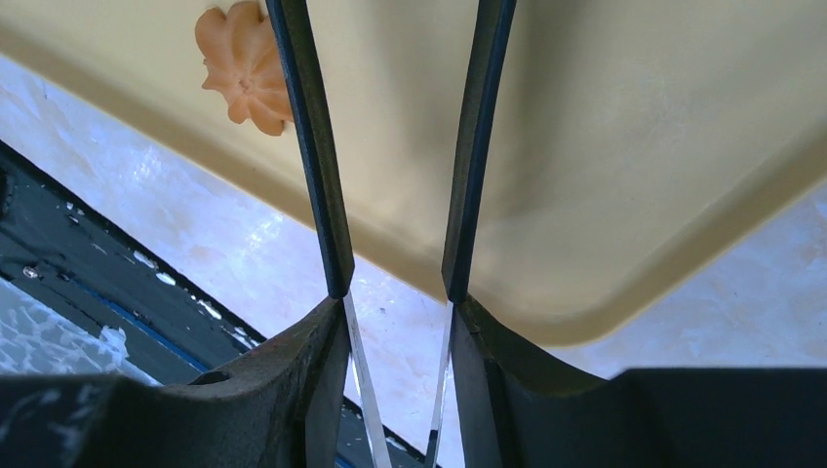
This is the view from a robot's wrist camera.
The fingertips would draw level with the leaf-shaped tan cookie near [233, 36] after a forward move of 5.8 centimeters.
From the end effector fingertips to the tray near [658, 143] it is 9.8 centimeters.
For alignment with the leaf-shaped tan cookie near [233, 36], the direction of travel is left.
